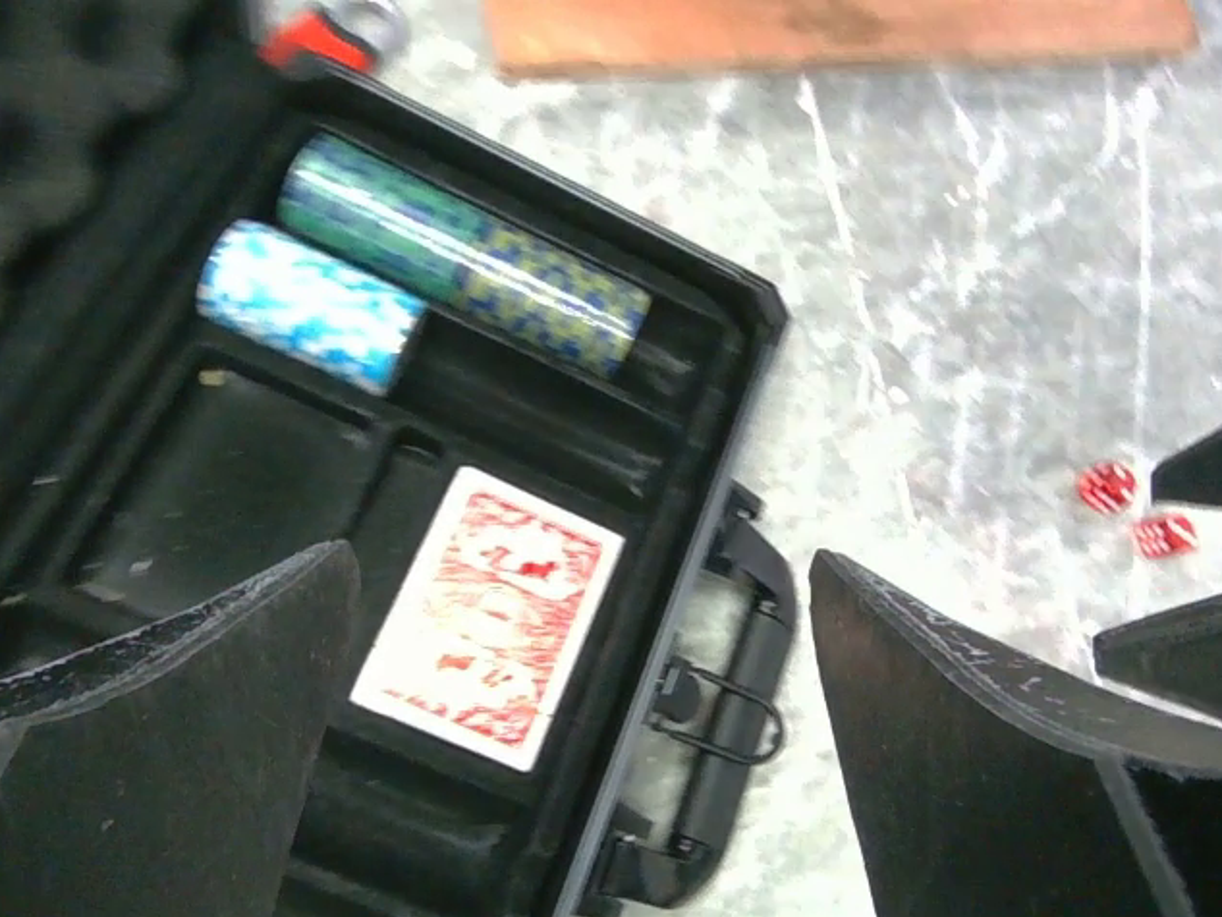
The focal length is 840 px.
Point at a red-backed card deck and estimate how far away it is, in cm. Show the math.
Position in the image: (470, 661)
Edge pixels: (438, 737), (541, 498)
Size in pixels = √((541 - 438)² + (737 - 498)²) = 260 px
Real size ≈ 9.1 cm
Depth = focal length · real size / size in pixels = 840 · 9.1 / 260 = 29.4 cm
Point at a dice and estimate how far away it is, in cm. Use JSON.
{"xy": [1107, 483], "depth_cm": 40.1}
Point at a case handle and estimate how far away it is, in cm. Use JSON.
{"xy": [653, 877], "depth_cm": 28.3}
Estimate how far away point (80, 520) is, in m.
0.272
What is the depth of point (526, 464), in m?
0.324
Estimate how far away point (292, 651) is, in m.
0.120
